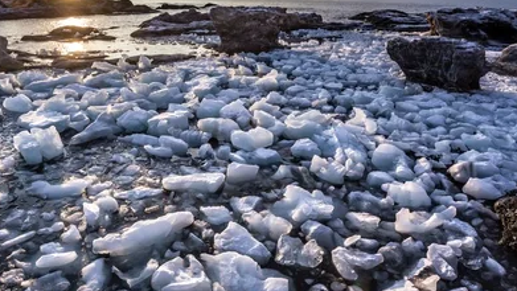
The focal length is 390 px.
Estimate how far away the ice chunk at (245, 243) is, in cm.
241.4
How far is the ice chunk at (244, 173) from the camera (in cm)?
325.0
